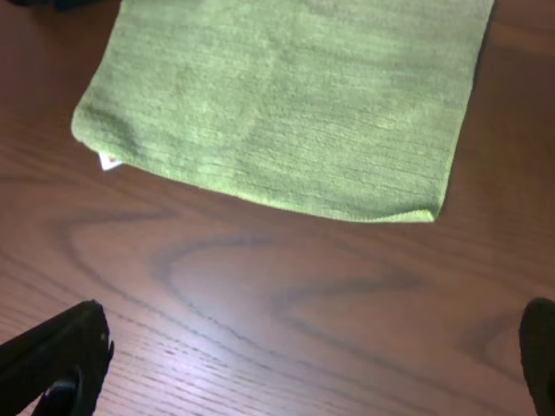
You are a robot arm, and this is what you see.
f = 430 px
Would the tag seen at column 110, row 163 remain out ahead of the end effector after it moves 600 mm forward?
no
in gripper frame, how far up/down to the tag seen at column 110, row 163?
Go 66 mm down.
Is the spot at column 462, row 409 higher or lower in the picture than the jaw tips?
In the picture, the spot at column 462, row 409 appears lower than the jaw tips.
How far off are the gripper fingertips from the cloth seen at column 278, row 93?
Approximately 264 mm.
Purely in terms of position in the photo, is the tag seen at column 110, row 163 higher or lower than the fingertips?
The tag seen at column 110, row 163 is higher in the photo.
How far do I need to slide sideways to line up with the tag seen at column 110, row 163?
166 mm to the left or so.
